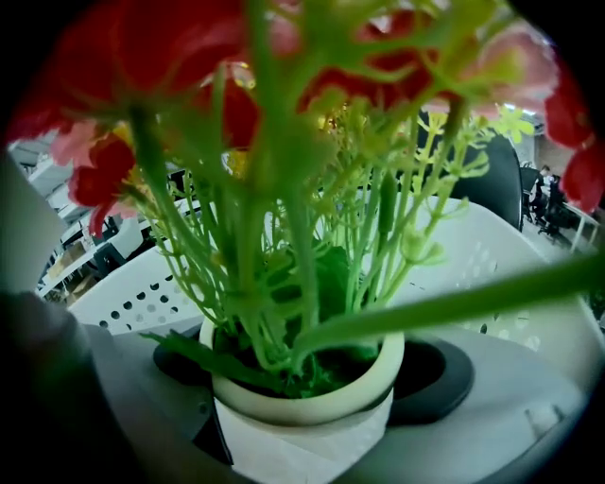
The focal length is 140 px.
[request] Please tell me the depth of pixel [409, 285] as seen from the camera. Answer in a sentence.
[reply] Seen from the camera, pixel [409, 285] lies at a depth of 72.5 centimetres.
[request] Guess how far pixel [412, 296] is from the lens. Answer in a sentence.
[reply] Pixel [412, 296] lies at roughly 66.4 centimetres from the camera.
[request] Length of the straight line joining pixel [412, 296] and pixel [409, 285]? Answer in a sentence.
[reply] As the crow flies, pixel [412, 296] to pixel [409, 285] is 7.9 centimetres.
